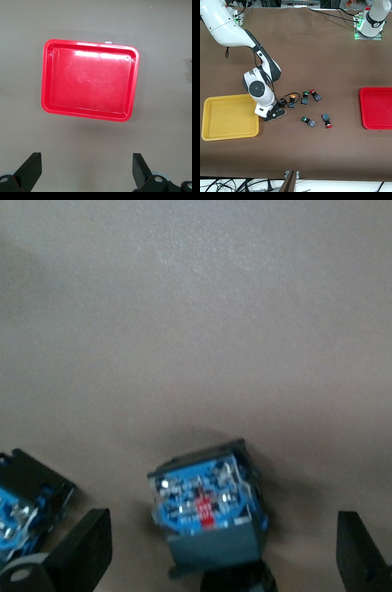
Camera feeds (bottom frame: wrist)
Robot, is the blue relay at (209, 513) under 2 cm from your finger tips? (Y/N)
N.
